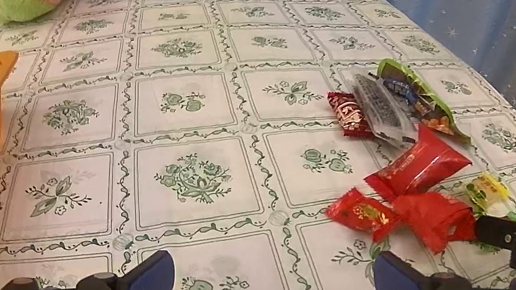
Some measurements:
(1) With pixel columns counted from the left edge, is the centre column minus the small dark red packet at [355, 211]'s column positive or negative?
A. positive B. negative
Solution: B.
(2) Which half of the frame is the worse place to drop a tool that must not touch the small dark red packet at [355, 211], right or left?
A. right B. left
Solution: A.
